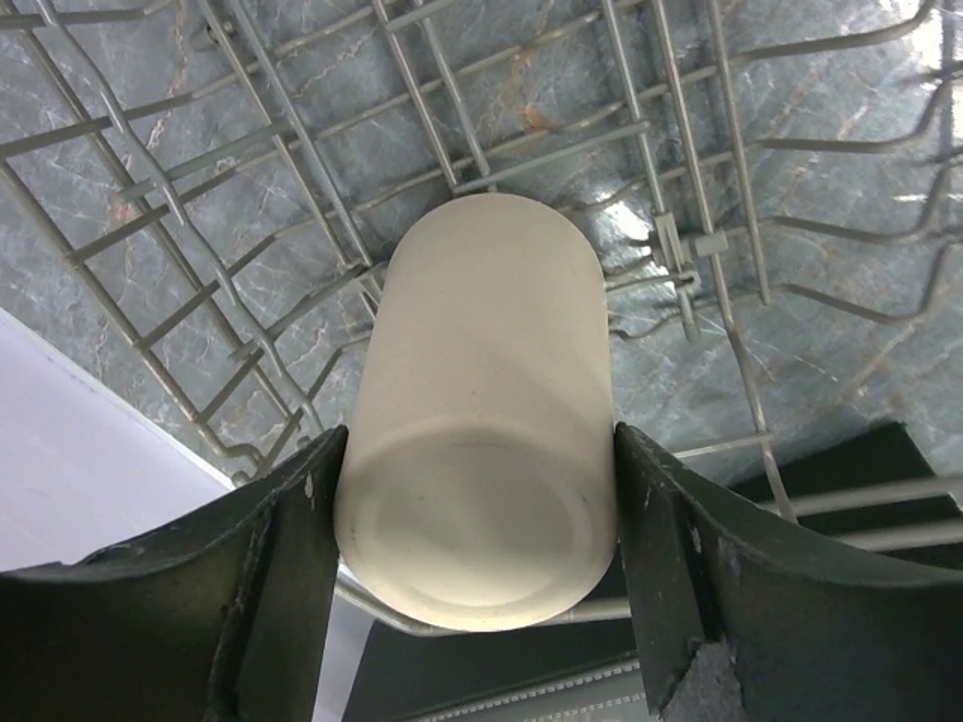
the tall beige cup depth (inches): 4.9
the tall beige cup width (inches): 2.4
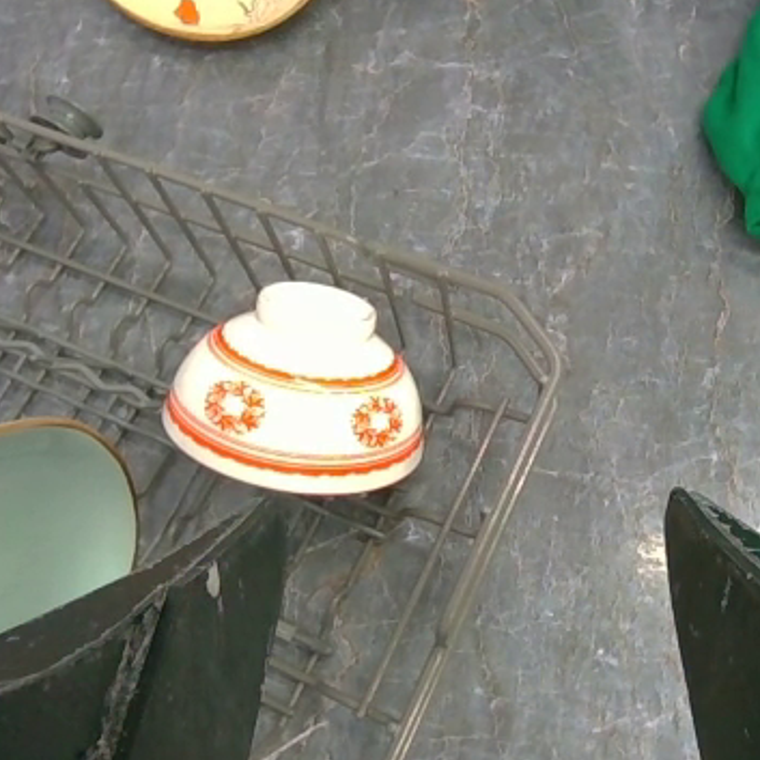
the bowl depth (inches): 12.9
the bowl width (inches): 4.0
